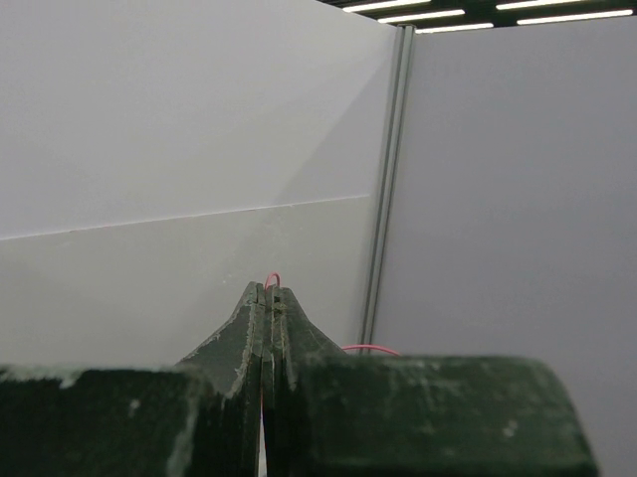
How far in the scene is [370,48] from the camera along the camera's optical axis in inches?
35.39

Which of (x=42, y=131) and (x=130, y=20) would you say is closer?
(x=42, y=131)

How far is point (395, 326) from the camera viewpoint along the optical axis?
108.9 cm

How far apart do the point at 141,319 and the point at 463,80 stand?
2.515ft

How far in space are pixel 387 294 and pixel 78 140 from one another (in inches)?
31.26

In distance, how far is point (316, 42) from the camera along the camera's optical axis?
77.6 cm

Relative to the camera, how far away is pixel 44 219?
1.618ft

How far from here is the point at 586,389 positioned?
0.84 metres

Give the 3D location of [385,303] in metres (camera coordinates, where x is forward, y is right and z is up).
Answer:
(1.097, 0.165, -0.163)

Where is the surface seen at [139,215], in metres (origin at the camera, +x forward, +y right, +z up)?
(0.589, -0.254, 0.033)

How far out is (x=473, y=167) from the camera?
36.07 inches

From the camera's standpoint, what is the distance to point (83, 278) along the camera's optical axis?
547 mm

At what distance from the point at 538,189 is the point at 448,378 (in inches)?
35.80

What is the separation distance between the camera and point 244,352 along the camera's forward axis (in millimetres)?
85

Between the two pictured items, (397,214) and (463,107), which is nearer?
(463,107)

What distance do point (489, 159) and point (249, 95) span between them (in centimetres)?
50.1

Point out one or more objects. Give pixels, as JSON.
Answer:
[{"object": "thin red cable", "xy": [272, 279]}]

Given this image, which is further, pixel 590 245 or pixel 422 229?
pixel 422 229
